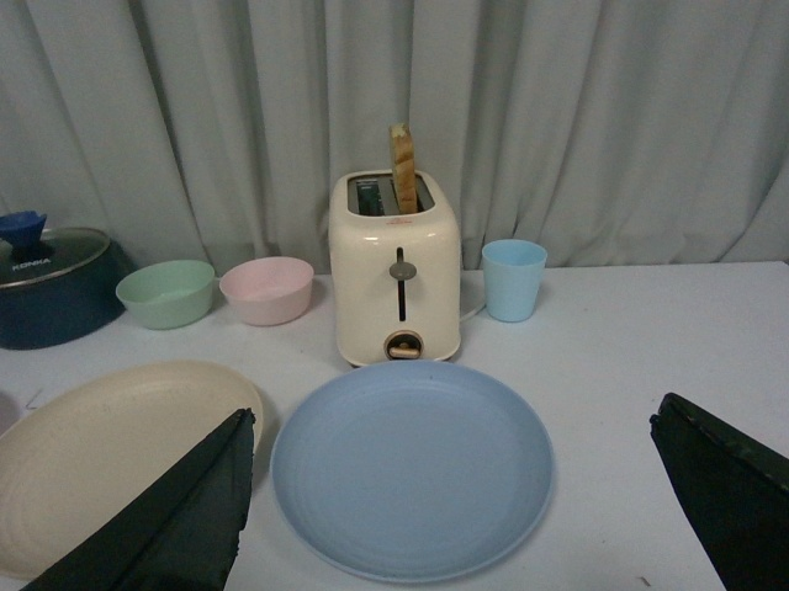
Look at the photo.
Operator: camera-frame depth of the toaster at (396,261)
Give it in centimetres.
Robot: 44.8
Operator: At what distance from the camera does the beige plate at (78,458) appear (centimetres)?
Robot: 42.5
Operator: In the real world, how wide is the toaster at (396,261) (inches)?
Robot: 4.9
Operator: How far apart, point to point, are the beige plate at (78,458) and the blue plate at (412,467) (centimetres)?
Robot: 29.2
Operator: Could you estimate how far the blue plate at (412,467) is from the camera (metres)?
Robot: 0.407
